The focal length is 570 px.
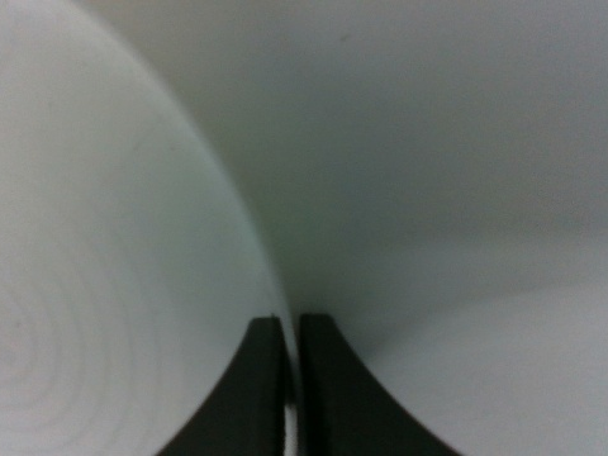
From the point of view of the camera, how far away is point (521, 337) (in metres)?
0.106

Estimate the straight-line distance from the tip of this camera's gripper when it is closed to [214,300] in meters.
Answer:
0.026

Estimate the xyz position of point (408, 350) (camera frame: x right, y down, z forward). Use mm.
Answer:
(20, 24, 114)

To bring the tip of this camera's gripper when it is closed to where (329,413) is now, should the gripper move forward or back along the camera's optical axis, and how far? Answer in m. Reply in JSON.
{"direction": "back", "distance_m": 0.038}

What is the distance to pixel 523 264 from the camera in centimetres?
10.4

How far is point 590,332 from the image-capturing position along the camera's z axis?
102mm

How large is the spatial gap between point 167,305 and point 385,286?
50mm

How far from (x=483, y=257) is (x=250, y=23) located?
0.062m

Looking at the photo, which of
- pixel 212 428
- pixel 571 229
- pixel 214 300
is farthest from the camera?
pixel 214 300

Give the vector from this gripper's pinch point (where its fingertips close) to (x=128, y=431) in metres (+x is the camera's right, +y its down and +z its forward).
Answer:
(-0.043, 0.018, 0.021)

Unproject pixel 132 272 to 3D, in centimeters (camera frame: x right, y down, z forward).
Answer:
(-4.0, 1.0, 13.0)

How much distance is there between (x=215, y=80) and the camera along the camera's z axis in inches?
4.54

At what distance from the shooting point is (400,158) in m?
0.107

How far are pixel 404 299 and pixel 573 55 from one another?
5.0cm

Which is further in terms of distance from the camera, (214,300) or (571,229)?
(214,300)

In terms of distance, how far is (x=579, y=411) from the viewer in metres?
0.106

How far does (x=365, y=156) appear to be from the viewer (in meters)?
0.107

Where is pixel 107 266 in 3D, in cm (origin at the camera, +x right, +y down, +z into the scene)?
(-4.6, 0.9, 13.1)

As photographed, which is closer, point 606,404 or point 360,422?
point 360,422

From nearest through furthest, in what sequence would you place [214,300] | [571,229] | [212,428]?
1. [212,428]
2. [571,229]
3. [214,300]

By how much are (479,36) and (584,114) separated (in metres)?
0.021

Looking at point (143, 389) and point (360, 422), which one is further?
point (143, 389)

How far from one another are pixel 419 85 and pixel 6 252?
10.6 cm

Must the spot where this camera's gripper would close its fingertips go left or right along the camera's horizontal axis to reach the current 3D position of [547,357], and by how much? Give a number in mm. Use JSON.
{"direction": "right", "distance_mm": 44}

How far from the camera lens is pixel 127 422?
140mm

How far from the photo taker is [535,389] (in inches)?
4.22
